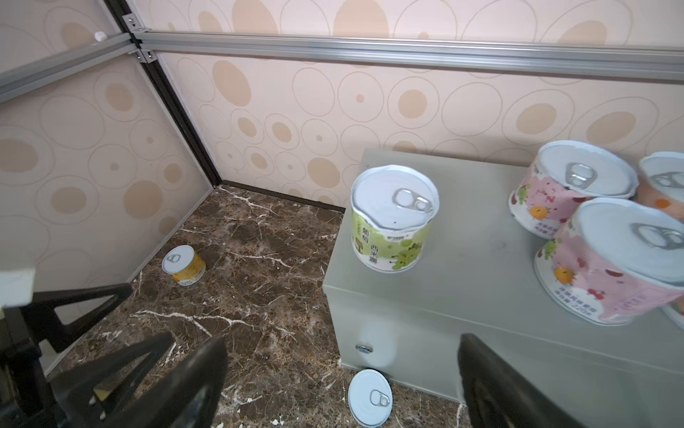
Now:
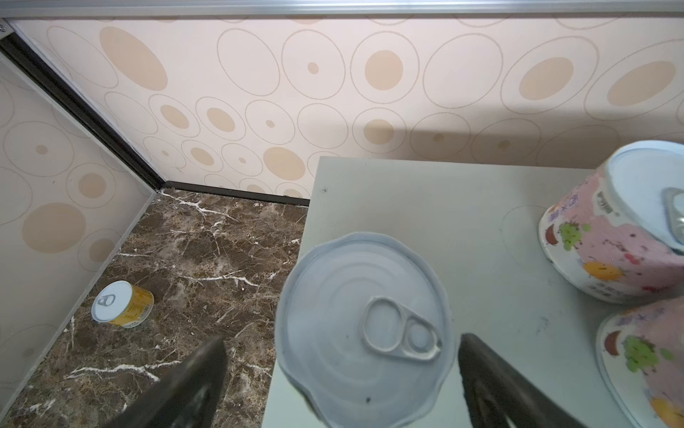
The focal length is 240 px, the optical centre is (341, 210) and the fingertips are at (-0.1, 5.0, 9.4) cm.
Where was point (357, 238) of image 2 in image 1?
[392, 164]
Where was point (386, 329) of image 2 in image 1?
[405, 199]
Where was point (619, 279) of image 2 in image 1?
[547, 215]
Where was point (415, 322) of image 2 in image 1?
[420, 198]
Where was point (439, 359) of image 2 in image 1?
[431, 211]
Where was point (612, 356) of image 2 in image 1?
[539, 257]
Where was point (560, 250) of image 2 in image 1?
[517, 206]
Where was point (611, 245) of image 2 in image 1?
[540, 193]
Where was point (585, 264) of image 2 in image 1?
[530, 210]
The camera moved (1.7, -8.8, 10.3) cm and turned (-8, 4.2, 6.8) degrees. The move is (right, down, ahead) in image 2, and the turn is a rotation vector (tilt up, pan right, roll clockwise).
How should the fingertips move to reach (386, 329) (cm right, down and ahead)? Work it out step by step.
In image 1: (405, 199)
Lens distortion: small
Corrected for the turn = (405, 199) rotated by (8, -4.2, -6.8) degrees = (384, 159)
Disparity in y = 159 - 329 = -170 px
Pixels from centre = 159 - 210 = -51 px
Depth = (focal length × move down - pixels from centre × move ahead) / disparity = (240 × (-8.8) - (-51) × 10.3) / (-170) = (-2112 - (-525.3)) / (-170) = -1586.7 / (-170) = 9.3 cm
Right of the camera ≈ 1.7 cm
Down from the camera ≈ 4.3 cm
Offset = (right, down, depth) - fingertips = (1.7, 4.3, 9.3) - (-0.1, 5.0, 9.4) = (1.8, -0.7, -0.1) cm
Between the fingers? yes
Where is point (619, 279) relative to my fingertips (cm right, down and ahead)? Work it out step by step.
In image 1: (547, 215)
Lens distortion: small
Corrected for the turn = (547, 215) rotated by (8, -4.2, -6.8) degrees = (518, 160)
Disparity in y = 160 - 279 = -119 px
Pixels from centre = 160 - 210 = -50 px
Depth = (focal length × move down - pixels from centre × move ahead) / disparity = (240 × (-8.8) - (-50) × 10.3) / (-119) = (-2112 - (-515)) / (-119) = -1597 / (-119) = 13.4 cm
Right of the camera ≈ 15.6 cm
Down from the camera ≈ 3.6 cm
Offset = (right, down, depth) - fingertips = (15.6, 3.6, 13.4) - (-0.1, 5.0, 9.4) = (15.7, -1.4, 4.0) cm
Between the fingers? no
